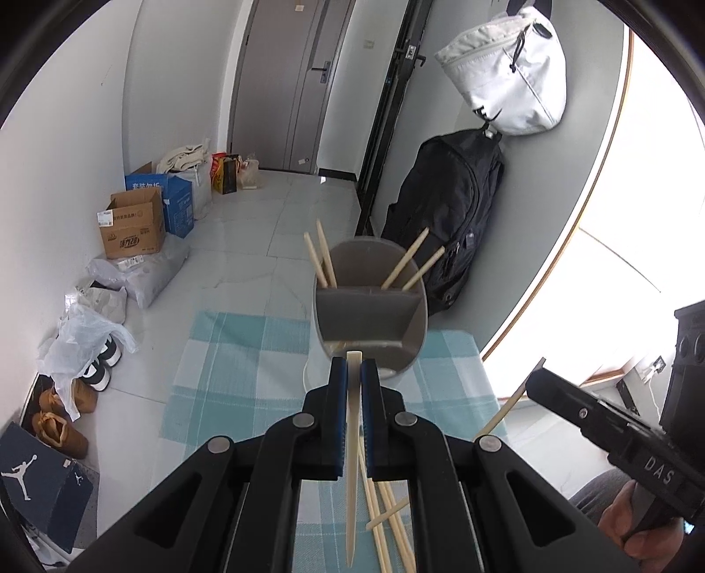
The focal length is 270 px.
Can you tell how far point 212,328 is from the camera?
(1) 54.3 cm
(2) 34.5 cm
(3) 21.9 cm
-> 2
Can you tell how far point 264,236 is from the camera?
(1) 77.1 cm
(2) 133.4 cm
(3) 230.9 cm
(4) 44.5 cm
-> 2
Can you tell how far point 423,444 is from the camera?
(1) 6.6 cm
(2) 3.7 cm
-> 1
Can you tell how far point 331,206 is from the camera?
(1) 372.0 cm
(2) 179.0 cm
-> 2
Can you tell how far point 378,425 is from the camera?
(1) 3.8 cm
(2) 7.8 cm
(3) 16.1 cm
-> 2
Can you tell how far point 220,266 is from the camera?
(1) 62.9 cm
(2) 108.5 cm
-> 2
